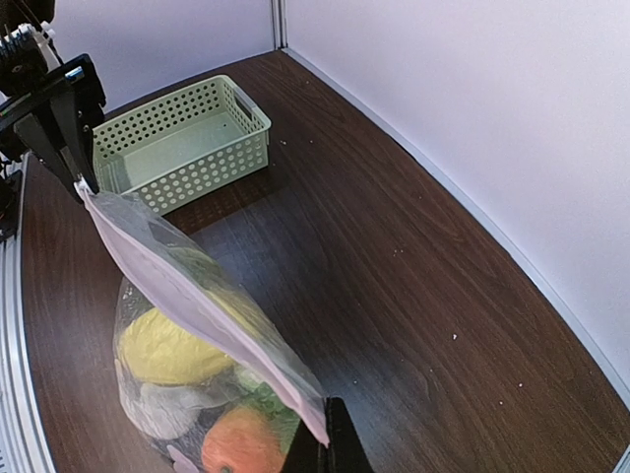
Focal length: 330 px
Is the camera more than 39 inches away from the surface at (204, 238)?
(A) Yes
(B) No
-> B
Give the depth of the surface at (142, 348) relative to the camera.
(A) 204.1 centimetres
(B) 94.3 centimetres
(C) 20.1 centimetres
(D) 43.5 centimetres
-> C
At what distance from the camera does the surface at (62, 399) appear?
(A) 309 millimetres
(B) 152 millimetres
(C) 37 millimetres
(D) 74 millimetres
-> A
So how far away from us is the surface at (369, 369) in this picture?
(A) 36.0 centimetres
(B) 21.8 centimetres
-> A
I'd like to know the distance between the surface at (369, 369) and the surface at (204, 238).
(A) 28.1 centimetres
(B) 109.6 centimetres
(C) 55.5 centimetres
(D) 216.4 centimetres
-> A
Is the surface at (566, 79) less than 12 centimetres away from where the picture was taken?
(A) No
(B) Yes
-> A
